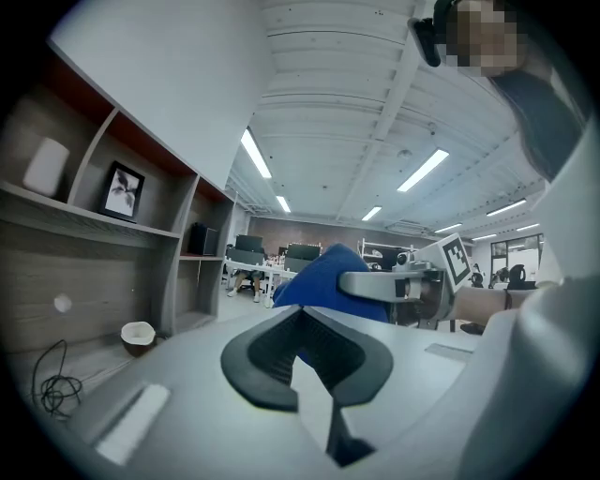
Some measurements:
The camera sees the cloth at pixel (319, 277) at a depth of 0.16 meters.
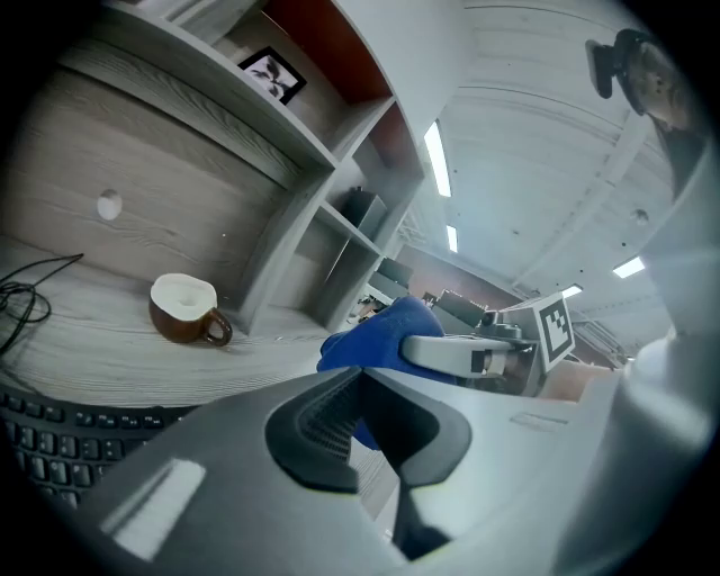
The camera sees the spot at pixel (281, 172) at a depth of 0.29 meters.
